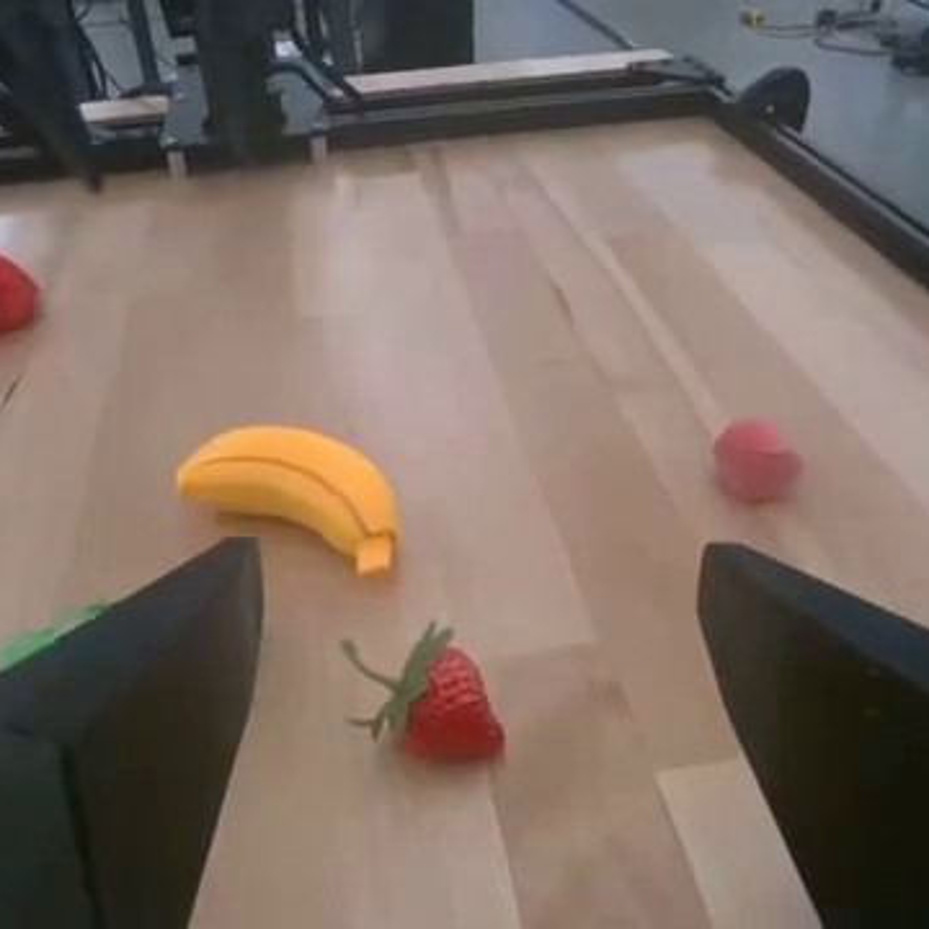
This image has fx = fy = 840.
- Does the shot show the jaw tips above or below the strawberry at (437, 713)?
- above
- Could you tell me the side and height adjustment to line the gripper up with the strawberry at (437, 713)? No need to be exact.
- left: 1 millimeter, down: 100 millimeters
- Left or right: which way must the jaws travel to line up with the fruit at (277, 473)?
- left
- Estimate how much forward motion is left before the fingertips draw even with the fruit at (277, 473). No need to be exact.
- 203 millimeters
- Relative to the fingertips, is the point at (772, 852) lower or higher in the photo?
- lower
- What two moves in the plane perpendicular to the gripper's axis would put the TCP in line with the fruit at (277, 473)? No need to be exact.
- left: 59 millimeters; down: 63 millimeters
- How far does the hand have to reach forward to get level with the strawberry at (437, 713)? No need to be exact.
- 107 millimeters
